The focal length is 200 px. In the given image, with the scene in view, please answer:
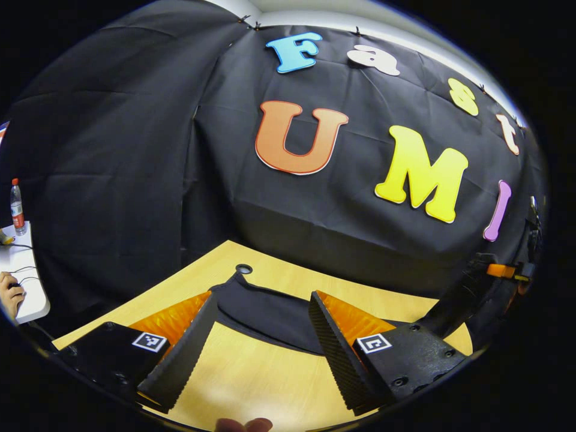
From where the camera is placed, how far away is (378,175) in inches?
23.11

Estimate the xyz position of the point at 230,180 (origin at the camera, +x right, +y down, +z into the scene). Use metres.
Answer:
(-0.216, -0.154, 0.689)

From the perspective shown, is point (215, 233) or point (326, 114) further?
point (215, 233)

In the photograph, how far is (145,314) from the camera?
25.4 cm

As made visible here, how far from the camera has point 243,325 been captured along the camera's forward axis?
0.326 metres

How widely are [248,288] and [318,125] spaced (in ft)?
2.061

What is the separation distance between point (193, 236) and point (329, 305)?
0.802m

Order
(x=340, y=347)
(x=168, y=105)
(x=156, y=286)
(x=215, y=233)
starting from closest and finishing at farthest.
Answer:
1. (x=340, y=347)
2. (x=156, y=286)
3. (x=168, y=105)
4. (x=215, y=233)

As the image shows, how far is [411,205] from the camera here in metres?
0.577

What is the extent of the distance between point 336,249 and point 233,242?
39.9 centimetres

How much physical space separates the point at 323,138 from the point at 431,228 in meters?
0.536

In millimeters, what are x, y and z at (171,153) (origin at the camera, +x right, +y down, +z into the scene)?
(-445, -280, 610)

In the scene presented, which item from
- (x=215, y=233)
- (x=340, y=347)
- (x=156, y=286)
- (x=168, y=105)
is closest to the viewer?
(x=340, y=347)

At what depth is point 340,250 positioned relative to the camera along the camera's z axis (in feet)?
2.154

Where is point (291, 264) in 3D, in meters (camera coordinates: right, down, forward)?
(0.017, 0.202, 0.690)

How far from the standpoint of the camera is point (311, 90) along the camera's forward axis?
1.929ft

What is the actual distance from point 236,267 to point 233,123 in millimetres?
603

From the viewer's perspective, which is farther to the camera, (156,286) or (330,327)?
(156,286)

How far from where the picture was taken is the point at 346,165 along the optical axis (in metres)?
0.607

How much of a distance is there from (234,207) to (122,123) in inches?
23.00

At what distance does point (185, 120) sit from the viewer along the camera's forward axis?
600mm

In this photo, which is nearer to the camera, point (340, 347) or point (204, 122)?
point (340, 347)

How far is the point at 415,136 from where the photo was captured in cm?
53.0
